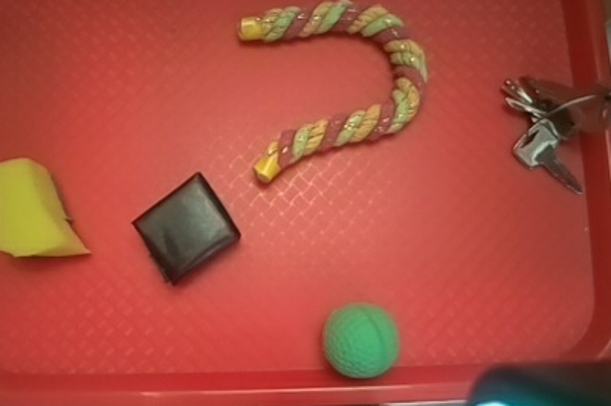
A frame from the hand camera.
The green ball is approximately 4 cm in width.
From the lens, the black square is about 28 cm away.
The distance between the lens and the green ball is 25 cm.
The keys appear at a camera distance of 30 cm.
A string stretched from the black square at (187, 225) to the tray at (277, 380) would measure 10 cm.
